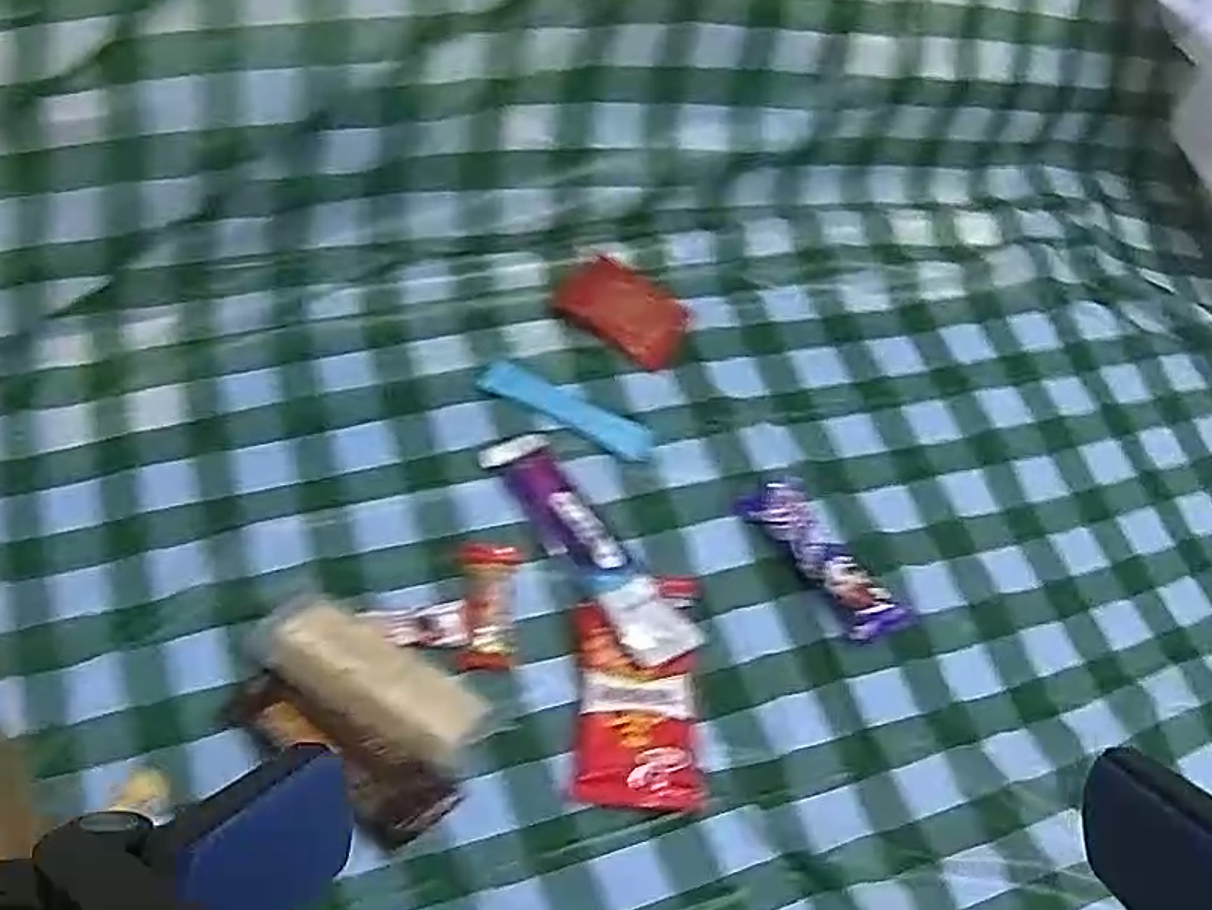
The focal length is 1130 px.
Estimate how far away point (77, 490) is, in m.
0.568
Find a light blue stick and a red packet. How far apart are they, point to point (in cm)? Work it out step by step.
Light blue stick: pixel (559, 407), depth ≈ 67.1 cm
Red packet: pixel (618, 306), depth ≈ 71.7 cm
Offset across the image ≈ 7.5 cm
Depth offset = 71.7 − 67.1 = 4.6 cm
Distance = √(offset across the image² + depth offset²) = √(7.5² + 4.6²) = 8.8 cm
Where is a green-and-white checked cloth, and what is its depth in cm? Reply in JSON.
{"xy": [1057, 534], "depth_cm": 70.8}
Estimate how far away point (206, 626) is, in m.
0.544
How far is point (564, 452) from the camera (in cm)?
65.6
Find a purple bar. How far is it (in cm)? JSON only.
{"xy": [564, 504], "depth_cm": 62.9}
